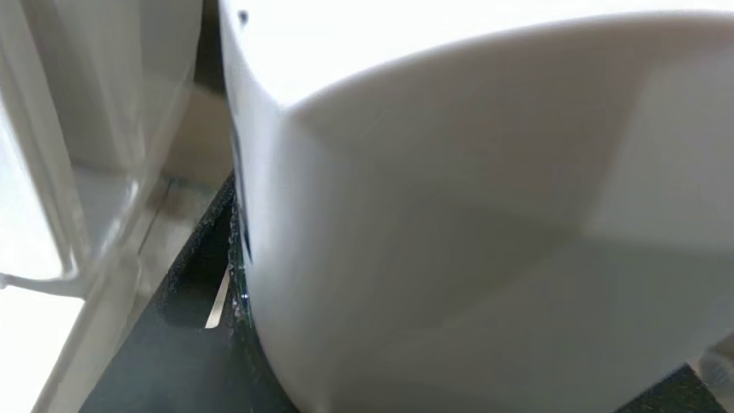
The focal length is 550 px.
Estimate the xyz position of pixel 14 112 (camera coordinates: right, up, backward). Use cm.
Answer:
(-15.1, 4.0, -22.7)

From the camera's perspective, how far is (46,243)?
0.295 metres

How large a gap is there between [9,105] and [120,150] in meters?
0.133

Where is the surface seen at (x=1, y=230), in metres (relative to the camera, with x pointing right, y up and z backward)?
(-0.201, -0.013, -0.289)

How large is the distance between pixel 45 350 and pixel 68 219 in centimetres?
10.2

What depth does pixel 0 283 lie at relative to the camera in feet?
1.117

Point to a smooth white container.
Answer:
(512, 190)

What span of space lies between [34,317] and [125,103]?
0.507 feet

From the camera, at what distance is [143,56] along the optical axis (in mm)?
318

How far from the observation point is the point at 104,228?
36.7 cm

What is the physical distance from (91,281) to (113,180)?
0.072 meters

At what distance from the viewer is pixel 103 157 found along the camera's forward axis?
1.176 ft

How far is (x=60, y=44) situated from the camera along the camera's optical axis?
0.828ft

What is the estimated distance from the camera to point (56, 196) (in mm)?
278

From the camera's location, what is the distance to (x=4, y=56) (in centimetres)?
21.0
